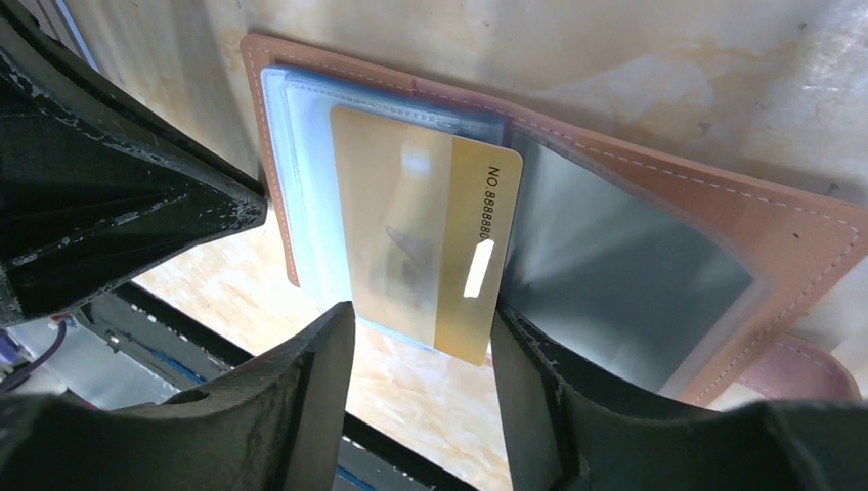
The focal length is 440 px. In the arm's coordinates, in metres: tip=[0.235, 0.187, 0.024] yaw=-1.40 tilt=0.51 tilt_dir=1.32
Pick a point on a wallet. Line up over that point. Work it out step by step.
Wallet: pixel (674, 256)
Where the gripper would land: (424, 306)
Error right in the picture: about 0.065 m
Error up in the picture: about 0.040 m
Picture right, in the arm's axes = (cos(yaw), sin(yaw)) = (cos(-1.40), sin(-1.40)) = (0.170, -0.985)
Picture up, in the arm's axes = (-sin(yaw), cos(yaw)) = (0.985, 0.170)
Move = error right * picture right + error up * picture up = 0.065 * (0.170, -0.985) + 0.040 * (0.985, 0.170) = (0.050, -0.057) m
Target = tip + move = (0.235, 0.187) + (0.050, -0.057) = (0.285, 0.130) m
Length of the move = sqrt(0.050^2 + (-0.057)^2) = 0.076 m
Lined up to begin with (within 0.02 m)? 0.076 >= 0.02, so no
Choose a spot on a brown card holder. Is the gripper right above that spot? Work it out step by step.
Brown card holder: pixel (787, 229)
Where the gripper would land: (424, 306)
Error right in the picture: about 0.083 m
Error up in the picture: about 0.054 m
Picture right, in the arm's axes = (cos(yaw), sin(yaw)) = (cos(-1.40), sin(-1.40)) = (0.170, -0.985)
Picture up, in the arm's axes = (-sin(yaw), cos(yaw)) = (0.985, 0.170)
Move = error right * picture right + error up * picture up = 0.083 * (0.170, -0.985) + 0.054 * (0.985, 0.170) = (0.067, -0.073) m
Target = tip + move = (0.235, 0.187) + (0.067, -0.073) = (0.302, 0.114) m
Length of the move = sqrt(0.067^2 + (-0.073)^2) = 0.099 m
Lined up (within 0.02 m)? 0.099 >= 0.02, so no
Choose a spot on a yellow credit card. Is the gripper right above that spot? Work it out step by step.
Yellow credit card: pixel (426, 181)
Where the gripper would land: (424, 306)
Error right in the picture: about 0.000 m
Error up in the picture: about 0.048 m
Picture right, in the arm's axes = (cos(yaw), sin(yaw)) = (cos(-1.40), sin(-1.40)) = (0.170, -0.985)
Picture up, in the arm's axes = (-sin(yaw), cos(yaw)) = (0.985, 0.170)
Move = error right * picture right + error up * picture up = 0.000 * (0.170, -0.985) + 0.048 * (0.985, 0.170) = (0.047, 0.008) m
Target = tip + move = (0.235, 0.187) + (0.047, 0.008) = (0.282, 0.195) m
Length of the move = sqrt(0.047^2 + 0.008^2) = 0.048 m
Lined up (within 0.02 m)? 0.048 >= 0.02, so no
